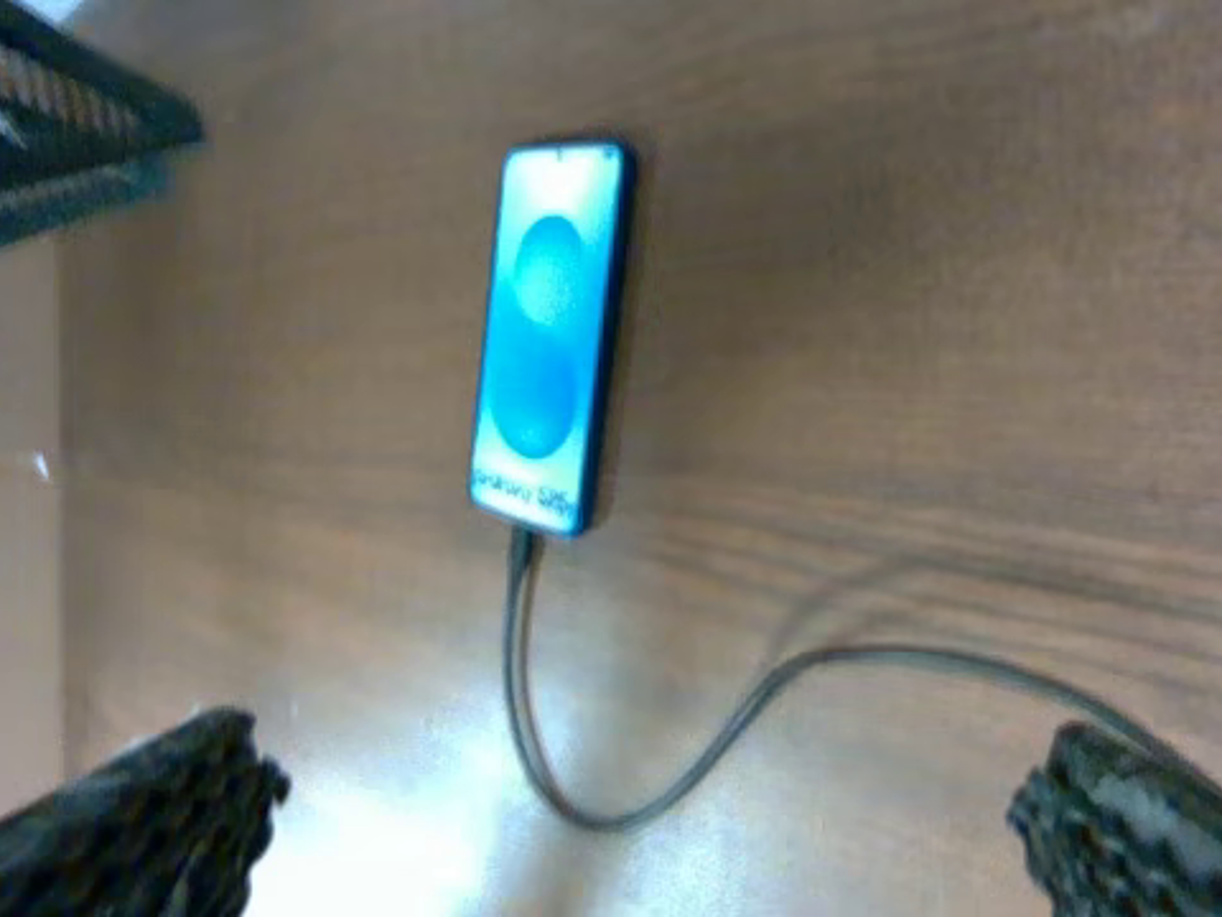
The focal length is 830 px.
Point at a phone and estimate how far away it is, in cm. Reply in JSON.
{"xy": [566, 179], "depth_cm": 34.0}
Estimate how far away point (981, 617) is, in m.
0.244
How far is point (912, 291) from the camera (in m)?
0.256
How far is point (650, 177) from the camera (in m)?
0.324
